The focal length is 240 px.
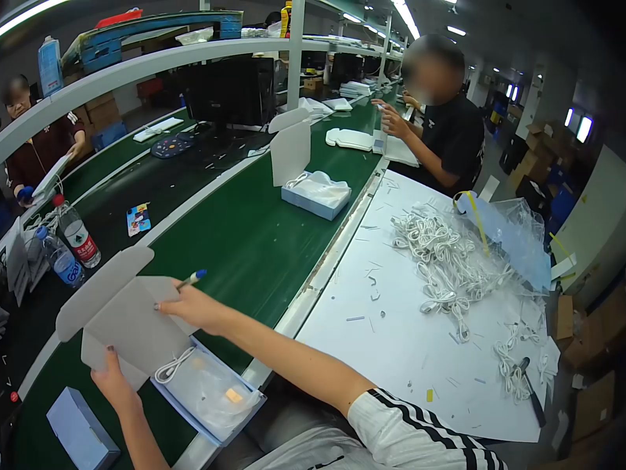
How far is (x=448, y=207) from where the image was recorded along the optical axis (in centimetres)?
77.9

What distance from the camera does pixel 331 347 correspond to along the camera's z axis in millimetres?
427

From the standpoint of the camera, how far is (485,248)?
0.626 m

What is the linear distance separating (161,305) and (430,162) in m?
0.957

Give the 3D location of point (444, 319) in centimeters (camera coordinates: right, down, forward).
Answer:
(31.2, 19.2, 47.9)

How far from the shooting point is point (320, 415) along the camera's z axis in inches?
17.59

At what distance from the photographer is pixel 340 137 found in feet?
3.360

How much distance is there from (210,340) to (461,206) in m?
0.825

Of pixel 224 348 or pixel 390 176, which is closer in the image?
pixel 224 348

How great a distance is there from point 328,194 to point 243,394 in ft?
1.719

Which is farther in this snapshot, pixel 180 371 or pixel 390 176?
pixel 390 176

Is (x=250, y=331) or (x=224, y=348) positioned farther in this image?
(x=224, y=348)

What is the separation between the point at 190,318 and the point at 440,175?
3.065ft

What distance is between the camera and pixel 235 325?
0.300 meters

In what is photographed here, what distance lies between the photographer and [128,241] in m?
0.508

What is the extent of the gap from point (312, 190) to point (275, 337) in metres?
0.454

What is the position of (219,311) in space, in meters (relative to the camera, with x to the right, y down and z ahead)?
(-0.126, 0.103, 0.299)

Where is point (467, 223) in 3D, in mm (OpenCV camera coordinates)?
(525, -44, 696)

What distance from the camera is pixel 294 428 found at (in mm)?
428

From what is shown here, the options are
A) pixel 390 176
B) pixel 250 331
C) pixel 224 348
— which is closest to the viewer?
pixel 250 331

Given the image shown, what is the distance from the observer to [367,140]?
102.8cm

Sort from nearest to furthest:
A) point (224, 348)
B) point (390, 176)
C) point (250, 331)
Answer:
1. point (250, 331)
2. point (224, 348)
3. point (390, 176)

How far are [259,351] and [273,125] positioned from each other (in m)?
0.486
